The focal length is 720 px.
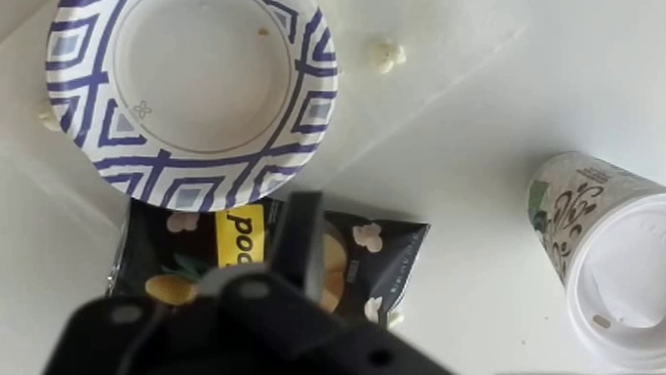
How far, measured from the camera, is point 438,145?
436mm

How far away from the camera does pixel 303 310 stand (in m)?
0.112

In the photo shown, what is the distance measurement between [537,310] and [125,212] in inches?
10.76

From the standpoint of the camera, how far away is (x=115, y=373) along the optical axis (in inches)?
3.86

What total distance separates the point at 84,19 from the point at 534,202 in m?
0.274

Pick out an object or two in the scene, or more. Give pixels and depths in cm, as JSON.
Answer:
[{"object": "tall patterned paper cup", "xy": [583, 201], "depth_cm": 36.6}, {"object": "patterned bowl", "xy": [194, 178], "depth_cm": 40.9}, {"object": "white cup lid", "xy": [641, 267], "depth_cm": 35.2}, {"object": "black popcorn bag", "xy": [374, 256], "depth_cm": 42.3}]

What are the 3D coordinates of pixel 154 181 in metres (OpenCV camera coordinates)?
(-0.098, -0.004, 0.401)

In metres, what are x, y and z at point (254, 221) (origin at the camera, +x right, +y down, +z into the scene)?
(-0.045, 0.019, 0.414)

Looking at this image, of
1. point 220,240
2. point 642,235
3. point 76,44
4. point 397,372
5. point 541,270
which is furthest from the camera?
point 541,270

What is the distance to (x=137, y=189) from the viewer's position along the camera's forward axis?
398 mm

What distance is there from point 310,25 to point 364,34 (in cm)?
4.7

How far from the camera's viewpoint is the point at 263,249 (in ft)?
1.375

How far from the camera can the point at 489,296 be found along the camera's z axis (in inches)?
18.64

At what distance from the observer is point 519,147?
44.0 centimetres

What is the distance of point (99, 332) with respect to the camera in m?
0.106

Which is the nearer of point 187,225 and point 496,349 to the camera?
point 187,225

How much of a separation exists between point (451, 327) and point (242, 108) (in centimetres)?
20.1

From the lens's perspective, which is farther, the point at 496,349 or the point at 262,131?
the point at 496,349
